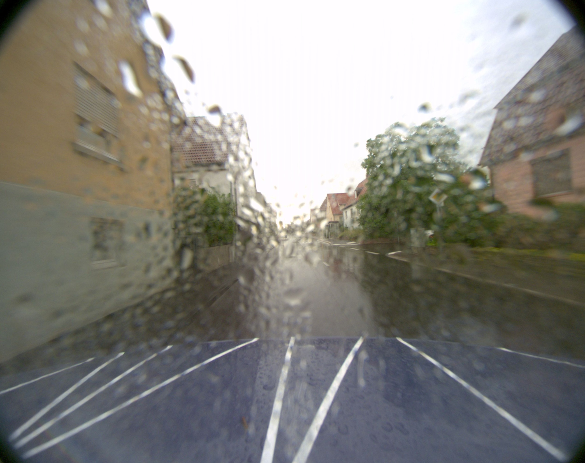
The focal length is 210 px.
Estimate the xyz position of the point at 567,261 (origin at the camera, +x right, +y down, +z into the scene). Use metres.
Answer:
(7.14, 0.72, 5.35)

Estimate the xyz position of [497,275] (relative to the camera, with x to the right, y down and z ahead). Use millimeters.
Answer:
(6366, 1288, 6399)

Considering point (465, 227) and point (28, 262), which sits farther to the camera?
point (465, 227)

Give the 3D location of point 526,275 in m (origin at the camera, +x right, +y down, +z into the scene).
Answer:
(6.80, 1.21, 6.00)

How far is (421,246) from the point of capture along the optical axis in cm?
1044

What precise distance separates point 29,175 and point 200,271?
4.98 meters

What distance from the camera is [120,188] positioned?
4.14 m

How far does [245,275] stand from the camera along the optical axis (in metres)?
8.31

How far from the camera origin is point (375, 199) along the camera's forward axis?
20.0m

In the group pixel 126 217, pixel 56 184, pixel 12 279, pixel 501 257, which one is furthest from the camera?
pixel 501 257

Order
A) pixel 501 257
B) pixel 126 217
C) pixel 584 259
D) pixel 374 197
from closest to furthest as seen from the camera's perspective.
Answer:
pixel 126 217, pixel 584 259, pixel 501 257, pixel 374 197

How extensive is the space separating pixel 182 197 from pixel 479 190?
25.9 meters

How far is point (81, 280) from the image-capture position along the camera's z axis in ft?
10.6

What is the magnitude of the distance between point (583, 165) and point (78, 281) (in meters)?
12.8

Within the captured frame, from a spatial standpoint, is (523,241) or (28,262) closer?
(28,262)

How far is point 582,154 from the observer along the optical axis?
623cm

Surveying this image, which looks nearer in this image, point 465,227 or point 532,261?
point 532,261

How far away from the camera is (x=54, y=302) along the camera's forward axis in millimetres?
2875

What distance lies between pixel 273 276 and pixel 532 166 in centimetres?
1033

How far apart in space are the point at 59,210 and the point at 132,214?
1.38 m

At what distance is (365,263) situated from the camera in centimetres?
1994

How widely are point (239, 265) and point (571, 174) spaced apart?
12.7m

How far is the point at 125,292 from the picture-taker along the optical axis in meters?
4.06
